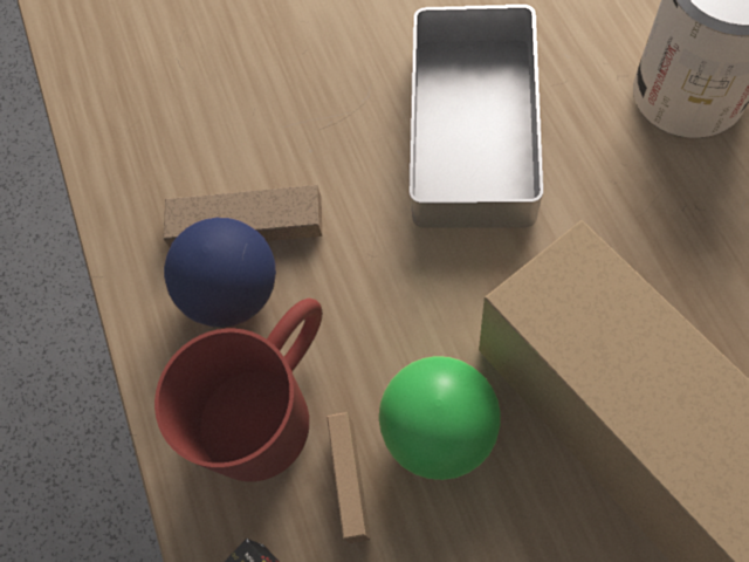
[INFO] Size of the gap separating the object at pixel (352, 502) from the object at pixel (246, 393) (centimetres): 1.3
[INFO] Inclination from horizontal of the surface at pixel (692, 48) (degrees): 90
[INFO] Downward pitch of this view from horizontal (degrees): 67
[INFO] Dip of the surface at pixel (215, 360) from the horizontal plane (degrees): 87
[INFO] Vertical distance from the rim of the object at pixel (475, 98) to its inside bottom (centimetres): 3.4
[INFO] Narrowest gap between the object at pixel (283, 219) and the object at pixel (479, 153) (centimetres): 6.0
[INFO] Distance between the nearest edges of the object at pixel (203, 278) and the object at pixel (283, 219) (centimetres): 0.5
